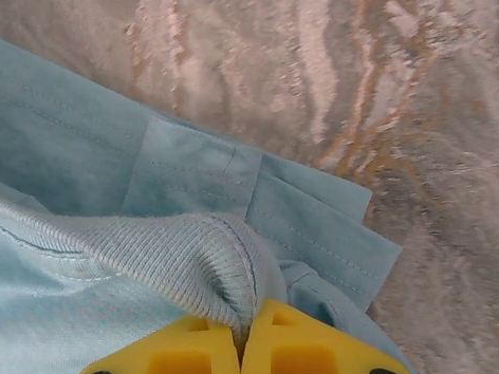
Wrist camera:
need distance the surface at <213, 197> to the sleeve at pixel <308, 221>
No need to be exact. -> Around 4 centimeters
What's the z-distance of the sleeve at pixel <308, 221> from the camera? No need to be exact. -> Around 15 centimeters
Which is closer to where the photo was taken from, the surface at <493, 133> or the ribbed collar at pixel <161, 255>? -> The ribbed collar at pixel <161, 255>
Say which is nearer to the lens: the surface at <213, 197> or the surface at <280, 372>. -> The surface at <280, 372>
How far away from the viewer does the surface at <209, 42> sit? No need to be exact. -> Around 16 centimeters
